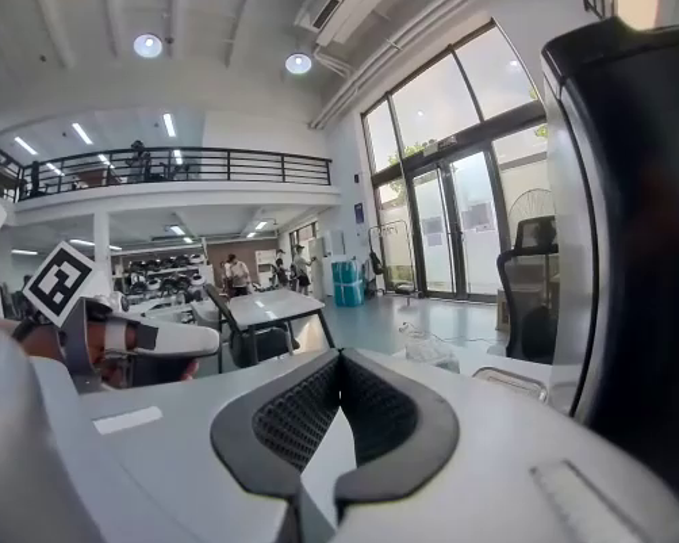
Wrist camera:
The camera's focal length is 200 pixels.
farther from camera: the point at (286, 152) than the point at (413, 175)? Yes or no?
yes

Which of the point at (494, 364) or the point at (415, 184) is the shorter distance from the camera? Answer in a sentence.
When the point at (494, 364) and the point at (415, 184) are compared by distance to the camera, the closer is the point at (494, 364).

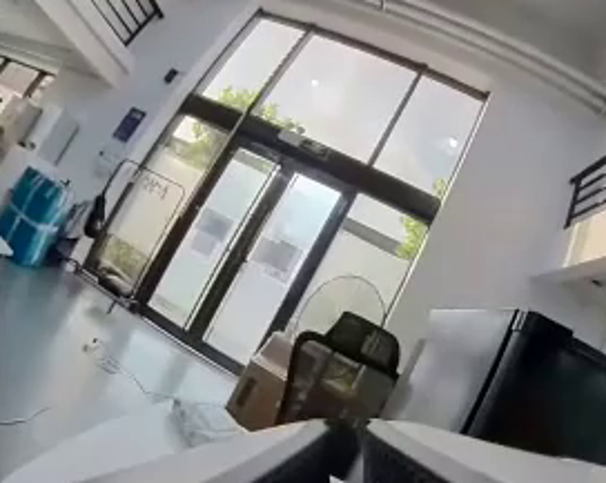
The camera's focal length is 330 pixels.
farther from camera: the point at (45, 192) than the point at (128, 63)? Yes or no?
no

Which of the point at (94, 392) or the point at (243, 230) is the shorter distance from the camera? Answer in a sentence.
When the point at (94, 392) and the point at (243, 230) are compared by distance to the camera, the closer is the point at (94, 392).

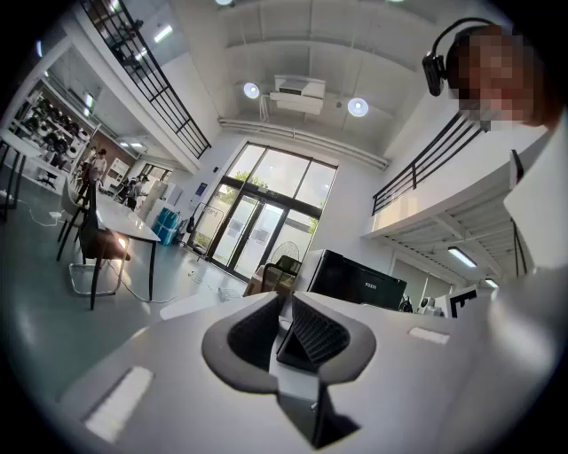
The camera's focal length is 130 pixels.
farther from camera: the point at (256, 121) than the point at (368, 176)? Yes or no?
yes

Which of the point at (170, 264) or the point at (285, 162) is the shorter distance from the camera? Answer in a sentence.
When the point at (170, 264) and the point at (285, 162) are compared by distance to the camera, the closer is the point at (170, 264).

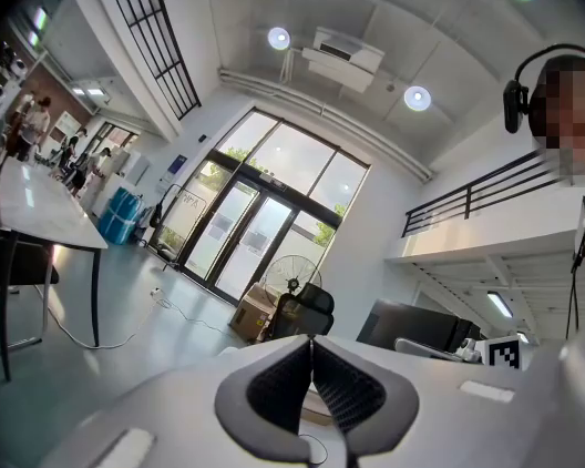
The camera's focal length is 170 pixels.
farther from camera: the point at (243, 333) than the point at (385, 241)? Yes or no?
no

Which of the point at (337, 315) or the point at (286, 181) is the shorter distance from the camera? Answer in a sentence.
When the point at (337, 315) and the point at (286, 181) are compared by distance to the camera, the closer is the point at (337, 315).

